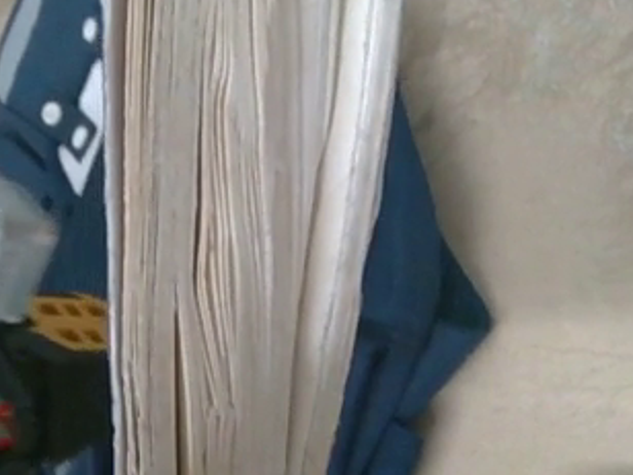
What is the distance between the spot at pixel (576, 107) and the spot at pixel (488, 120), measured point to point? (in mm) I'd say 38 millimetres.
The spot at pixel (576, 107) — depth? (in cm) The depth is 30.8 centimetres.
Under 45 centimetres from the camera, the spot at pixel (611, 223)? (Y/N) Y
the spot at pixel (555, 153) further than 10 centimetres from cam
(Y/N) Y
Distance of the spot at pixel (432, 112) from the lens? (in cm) Depth: 35.7 centimetres.
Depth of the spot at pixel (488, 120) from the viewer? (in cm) That's 33.5 centimetres.
